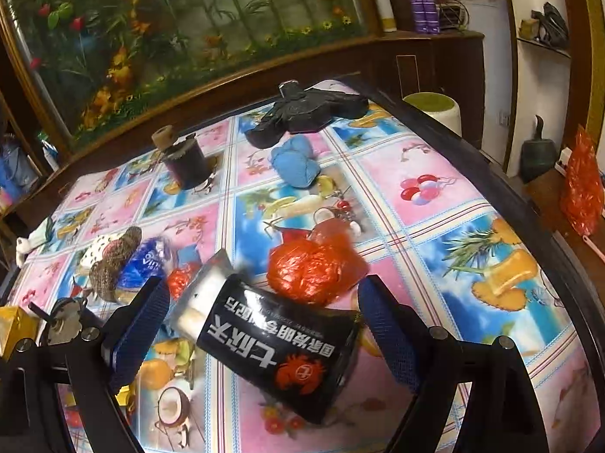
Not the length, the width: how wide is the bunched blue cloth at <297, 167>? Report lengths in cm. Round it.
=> 5 centimeters.
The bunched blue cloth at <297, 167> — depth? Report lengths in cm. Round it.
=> 27 centimeters.
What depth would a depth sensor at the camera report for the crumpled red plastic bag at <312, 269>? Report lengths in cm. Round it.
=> 17 centimeters.
